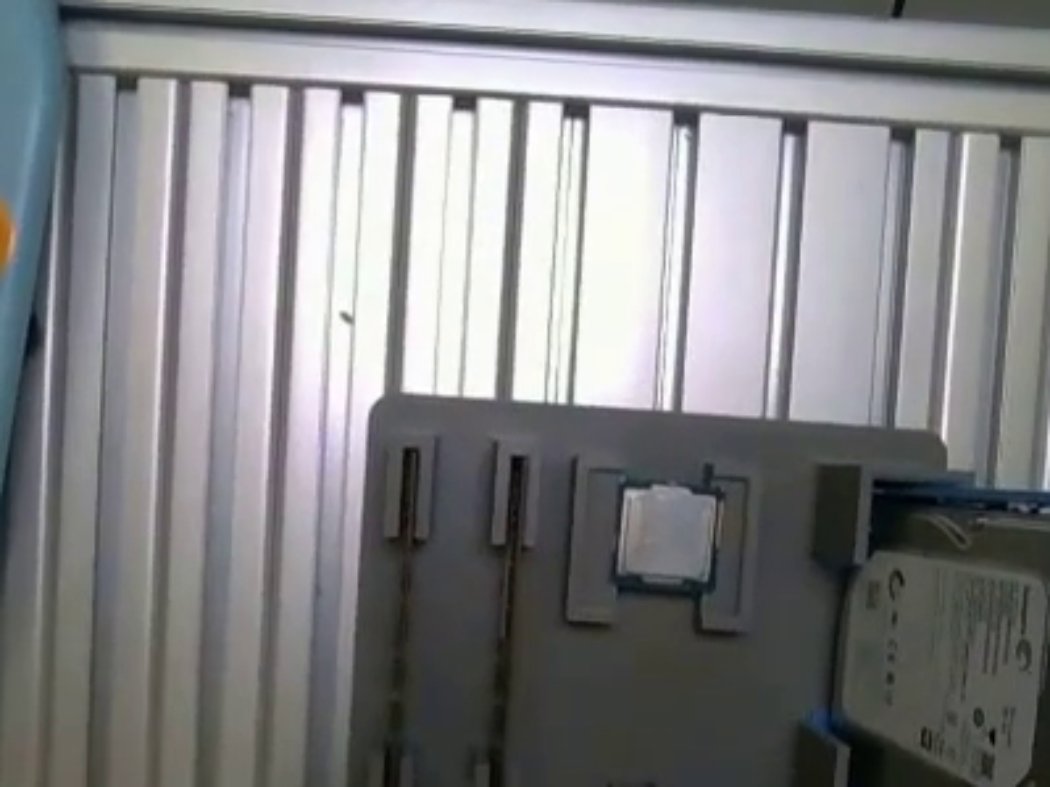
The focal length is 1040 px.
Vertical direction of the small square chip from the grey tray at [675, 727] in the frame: up
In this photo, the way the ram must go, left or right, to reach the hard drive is right.
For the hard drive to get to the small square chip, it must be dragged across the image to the left.
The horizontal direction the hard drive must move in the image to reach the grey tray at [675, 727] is left.
